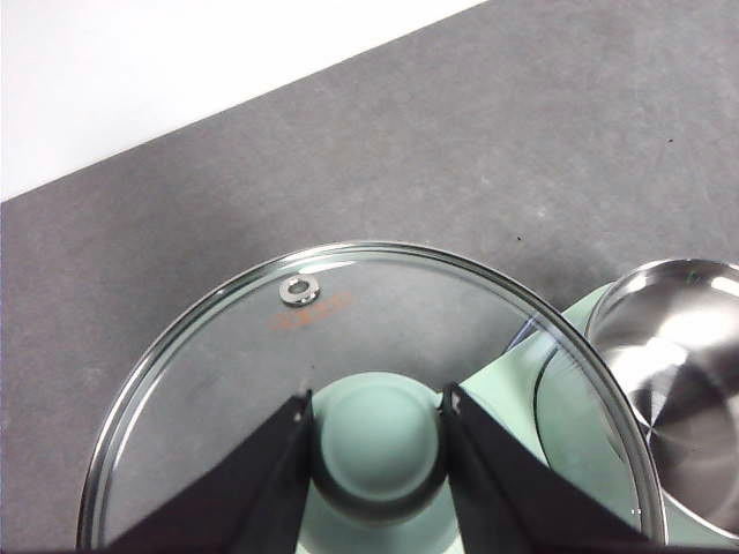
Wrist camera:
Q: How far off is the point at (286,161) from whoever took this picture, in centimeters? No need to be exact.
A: Maybe 51 cm.
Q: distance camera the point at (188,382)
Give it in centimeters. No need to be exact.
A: That's 16 cm.
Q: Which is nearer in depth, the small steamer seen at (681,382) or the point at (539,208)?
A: It's the small steamer seen at (681,382).
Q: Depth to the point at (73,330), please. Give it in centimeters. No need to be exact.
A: 41 cm, roughly.
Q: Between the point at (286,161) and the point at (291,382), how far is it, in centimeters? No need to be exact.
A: Roughly 38 cm.
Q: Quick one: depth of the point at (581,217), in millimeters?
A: About 501 mm.
